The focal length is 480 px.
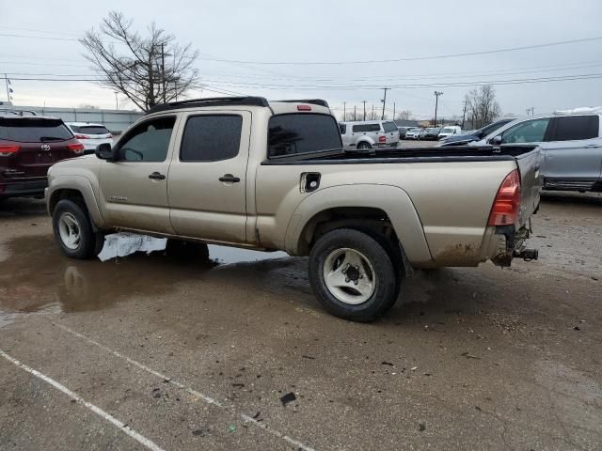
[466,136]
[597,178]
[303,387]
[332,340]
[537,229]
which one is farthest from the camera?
[466,136]

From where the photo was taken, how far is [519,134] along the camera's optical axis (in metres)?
10.4

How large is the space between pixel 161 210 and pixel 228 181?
104 cm

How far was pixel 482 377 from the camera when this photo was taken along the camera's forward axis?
3.25 meters

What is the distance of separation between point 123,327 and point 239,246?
1267mm

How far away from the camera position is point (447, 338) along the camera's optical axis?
3865mm

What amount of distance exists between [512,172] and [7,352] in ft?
12.9

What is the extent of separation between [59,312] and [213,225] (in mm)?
1619

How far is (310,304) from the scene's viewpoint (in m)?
4.58

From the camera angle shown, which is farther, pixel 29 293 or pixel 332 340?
pixel 29 293

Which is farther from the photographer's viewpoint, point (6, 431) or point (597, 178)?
point (597, 178)

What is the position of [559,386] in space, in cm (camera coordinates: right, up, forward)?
(167, -104, 313)

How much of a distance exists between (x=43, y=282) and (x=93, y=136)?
44.3 feet

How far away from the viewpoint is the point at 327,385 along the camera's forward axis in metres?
3.17

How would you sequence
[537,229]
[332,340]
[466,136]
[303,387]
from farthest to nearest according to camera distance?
[466,136]
[537,229]
[332,340]
[303,387]

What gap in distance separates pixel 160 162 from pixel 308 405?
125 inches

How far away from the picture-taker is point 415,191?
360cm

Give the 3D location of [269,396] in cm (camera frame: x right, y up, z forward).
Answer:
(-20, -107, 305)

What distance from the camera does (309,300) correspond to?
4711mm

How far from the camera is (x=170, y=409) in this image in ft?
9.57

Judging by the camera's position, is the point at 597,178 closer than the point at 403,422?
No

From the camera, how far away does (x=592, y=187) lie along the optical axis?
31.1 ft

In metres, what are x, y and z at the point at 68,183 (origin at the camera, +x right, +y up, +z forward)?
(-2.88, 0.52, 6.00)
